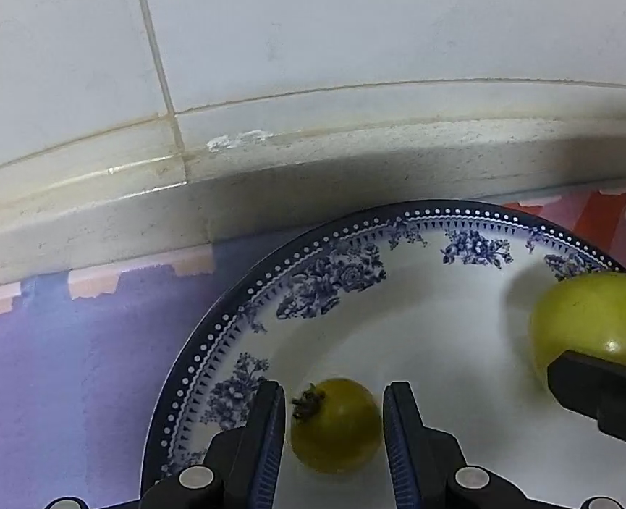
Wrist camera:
estimated 3D distance, the spot at pixel [57, 206] to the spot at pixel [292, 237]: 9 centimetres
measured depth of the spot at pixel [618, 25]: 13 centimetres
distance from camera to the spot at pixel [351, 301]: 16 centimetres
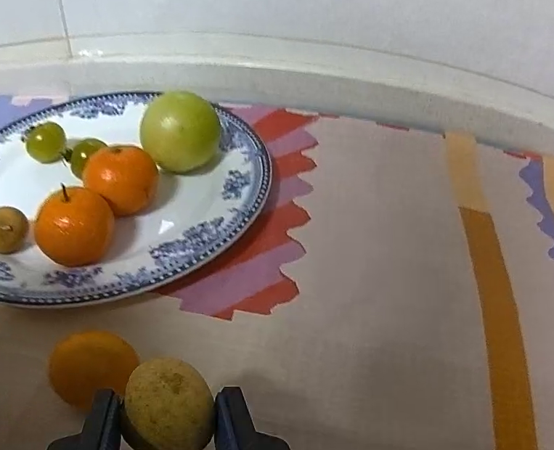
estimated 3D distance, the spot at pixel [330, 423] to the spot at pixel [357, 21]: 26 centimetres
measured depth of the spot at pixel [351, 169]: 29 centimetres
distance from camera to the spot at pixel [201, 35]: 32 centimetres
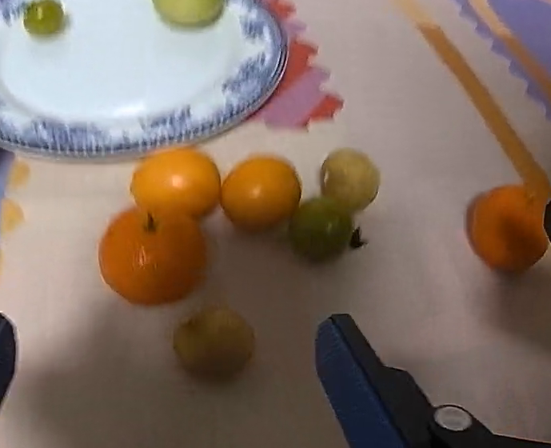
estimated 3D distance, the spot at pixel [539, 9] to the spot at pixel [295, 91]: 33 centimetres
measured depth of the spot at pixel [539, 9]: 42 centimetres
distance from camera to the spot at pixel [49, 152]: 21 centimetres
